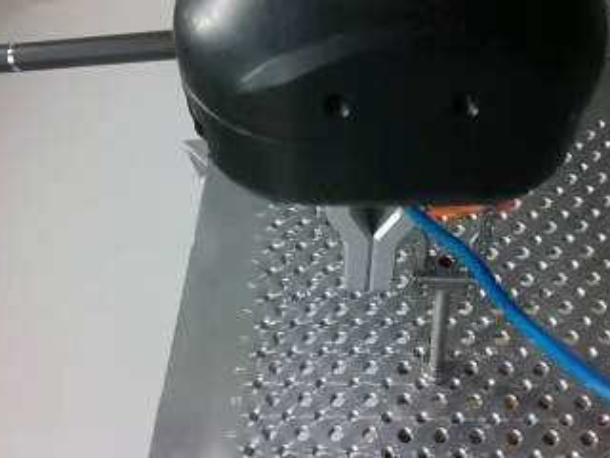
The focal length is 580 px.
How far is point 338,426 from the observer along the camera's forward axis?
0.34 meters

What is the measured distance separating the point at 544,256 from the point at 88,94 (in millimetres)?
552

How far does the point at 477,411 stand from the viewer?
0.33 metres

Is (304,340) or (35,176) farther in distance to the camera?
(35,176)

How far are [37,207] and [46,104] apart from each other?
0.506ft

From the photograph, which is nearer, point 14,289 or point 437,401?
point 437,401

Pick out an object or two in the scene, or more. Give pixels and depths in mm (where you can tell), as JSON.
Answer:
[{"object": "clip", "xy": [439, 287], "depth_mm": 245}, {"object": "blue cable", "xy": [527, 319]}]

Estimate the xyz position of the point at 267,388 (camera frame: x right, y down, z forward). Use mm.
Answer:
(-23, 99, 358)

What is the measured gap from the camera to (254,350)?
37.3cm

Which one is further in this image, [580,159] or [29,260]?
[29,260]

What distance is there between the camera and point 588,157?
41.4 centimetres

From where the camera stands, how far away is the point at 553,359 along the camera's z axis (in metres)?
0.34

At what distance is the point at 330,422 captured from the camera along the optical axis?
13.38 inches

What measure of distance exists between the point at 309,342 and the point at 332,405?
44 millimetres

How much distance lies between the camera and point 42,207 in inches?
23.98

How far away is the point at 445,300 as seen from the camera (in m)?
0.27

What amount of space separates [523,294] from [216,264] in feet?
0.69

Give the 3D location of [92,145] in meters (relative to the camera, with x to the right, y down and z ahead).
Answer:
(-0.233, -0.091, 0.651)
